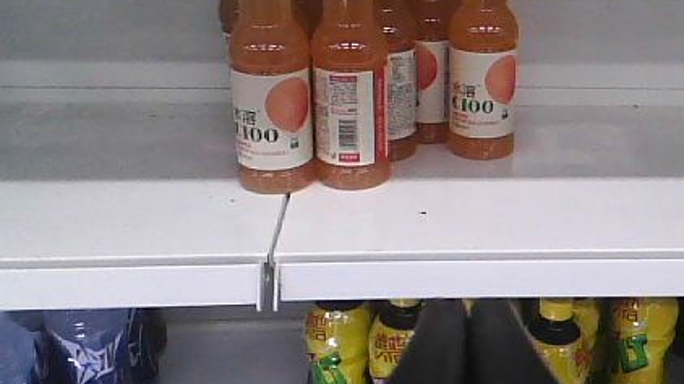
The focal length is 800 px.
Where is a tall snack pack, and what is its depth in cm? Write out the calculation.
Position in the image: (641, 323)
Opposite edges: (608, 360), (664, 368)
Span in pixels = √((664 - 608)² + (368 - 360)²) = 57 px
True span ≈ 5.7 cm
Depth = focal length × true span / span in pixels = 800 × 5.7 / 57 = 80.0 cm
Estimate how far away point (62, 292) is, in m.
0.562
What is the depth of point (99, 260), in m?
0.566
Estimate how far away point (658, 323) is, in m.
0.788
